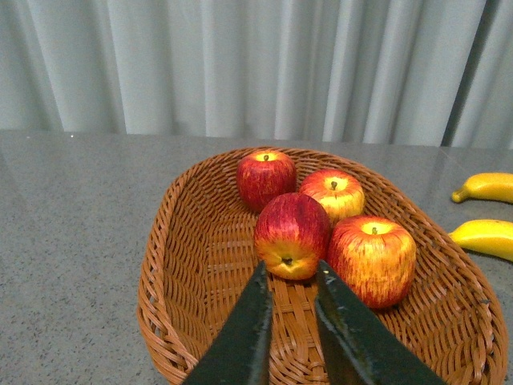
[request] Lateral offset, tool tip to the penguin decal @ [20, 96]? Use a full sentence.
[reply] I can't spot any penguin decal.
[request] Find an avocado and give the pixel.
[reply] This photo doesn't show any avocado.
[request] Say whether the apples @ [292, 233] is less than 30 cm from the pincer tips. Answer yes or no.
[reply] Yes
